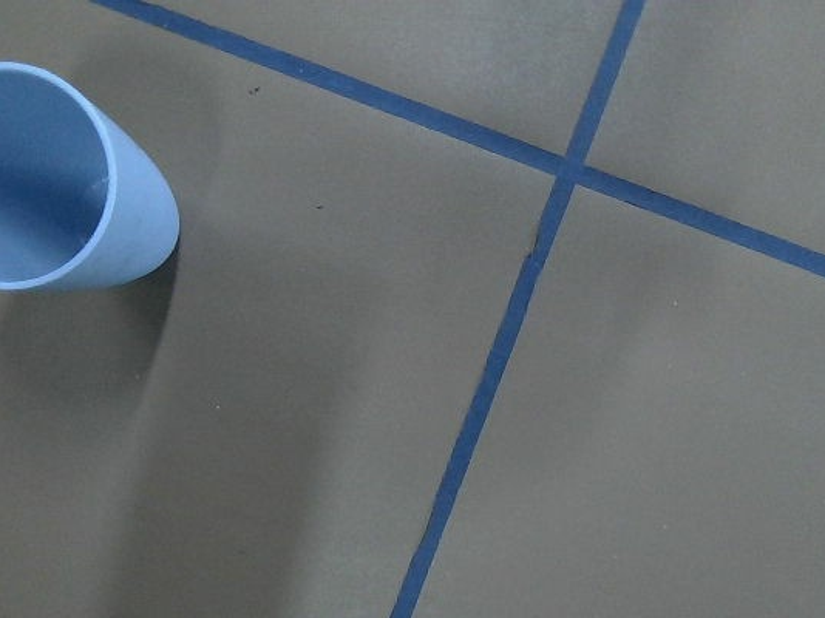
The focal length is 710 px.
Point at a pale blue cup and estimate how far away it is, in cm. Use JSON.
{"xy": [45, 200], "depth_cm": 33.1}
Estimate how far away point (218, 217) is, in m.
0.353
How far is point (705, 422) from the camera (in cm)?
35.8
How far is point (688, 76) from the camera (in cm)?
35.1
